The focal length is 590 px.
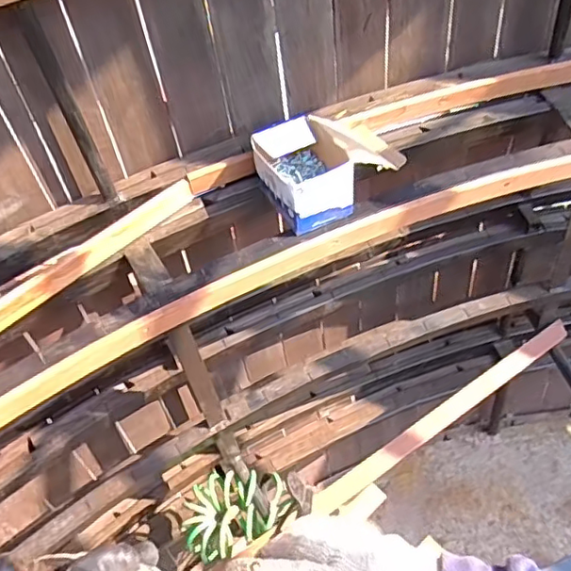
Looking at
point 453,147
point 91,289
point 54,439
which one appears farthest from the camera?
point 453,147

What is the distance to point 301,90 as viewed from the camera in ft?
2.793

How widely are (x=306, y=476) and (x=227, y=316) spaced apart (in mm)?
578

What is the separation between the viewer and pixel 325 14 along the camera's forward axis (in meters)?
0.798

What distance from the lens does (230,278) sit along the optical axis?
0.731 meters

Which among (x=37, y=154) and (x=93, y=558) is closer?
(x=93, y=558)

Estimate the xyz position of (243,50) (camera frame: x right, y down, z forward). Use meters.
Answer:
(-0.055, -0.309, 0.779)

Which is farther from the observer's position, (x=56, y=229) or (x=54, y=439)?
(x=54, y=439)

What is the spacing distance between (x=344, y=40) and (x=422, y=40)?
13.5 centimetres

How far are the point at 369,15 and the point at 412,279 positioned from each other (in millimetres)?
514

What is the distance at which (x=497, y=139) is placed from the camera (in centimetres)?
96.5

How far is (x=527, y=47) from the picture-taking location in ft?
3.059

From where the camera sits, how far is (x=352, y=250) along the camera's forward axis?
1027mm

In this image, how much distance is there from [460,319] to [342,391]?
12.99 inches

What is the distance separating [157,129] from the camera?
0.793 metres

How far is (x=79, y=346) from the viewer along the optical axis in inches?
27.19

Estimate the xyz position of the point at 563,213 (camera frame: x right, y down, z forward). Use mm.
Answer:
(493, -128, 1049)

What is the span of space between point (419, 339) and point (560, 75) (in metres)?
0.471

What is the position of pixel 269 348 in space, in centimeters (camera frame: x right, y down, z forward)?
(-3.1, 11.7, 110.3)

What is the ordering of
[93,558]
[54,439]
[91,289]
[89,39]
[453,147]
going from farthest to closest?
[453,147] > [54,439] > [91,289] > [89,39] > [93,558]

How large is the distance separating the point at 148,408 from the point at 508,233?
2.395 ft

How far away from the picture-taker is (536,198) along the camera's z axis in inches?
42.05

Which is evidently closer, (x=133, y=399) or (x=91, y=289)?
(x=91, y=289)
